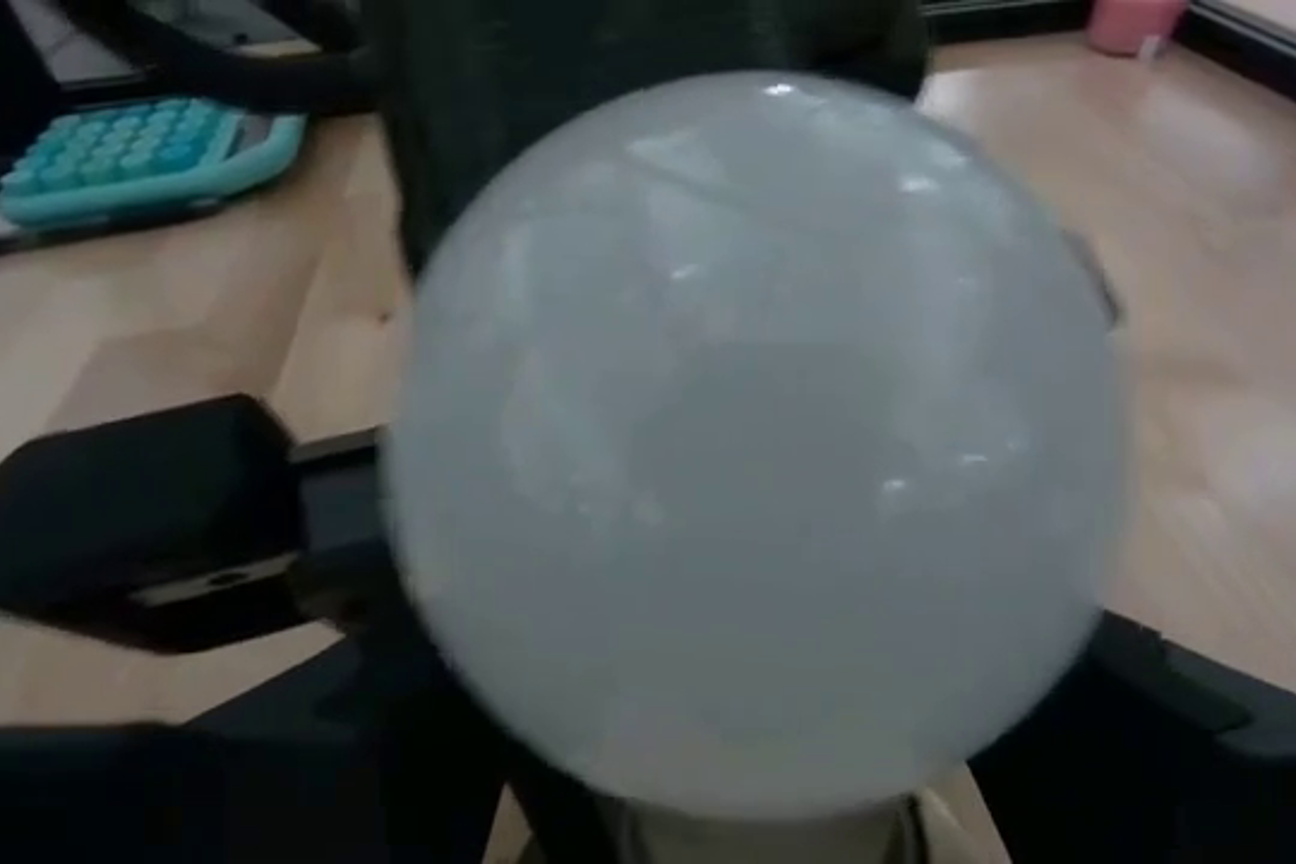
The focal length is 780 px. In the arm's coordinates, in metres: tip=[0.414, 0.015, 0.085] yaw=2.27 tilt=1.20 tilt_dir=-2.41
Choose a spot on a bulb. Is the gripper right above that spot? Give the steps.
Bulb: pixel (757, 442)
Where the gripper would land: (724, 570)
Error right in the picture: about 0.001 m
Error up in the picture: about -0.025 m, after correcting for the viewing angle (in raw pixels, the point is above the landing spot)
Picture right, in the arm's axes = (cos(yaw), sin(yaw)) = (cos(2.27), sin(2.27)) = (-0.644, 0.765)
Picture up, in the arm's axes = (-sin(yaw), cos(yaw)) = (-0.765, -0.644)
Move = error right * picture right + error up * picture up = 0.001 * (-0.644, 0.765) + (-0.025) * (-0.765, -0.644) = (0.018, 0.017) m
Goal = tip + move = (0.414, 0.015) + (0.018, 0.017) = (0.432, 0.032) m
Length of the move = sqrt(0.018^2 + 0.017^2) = 0.025 m
Lined up (within 0.02 m)? 0.025 >= 0.02, so no
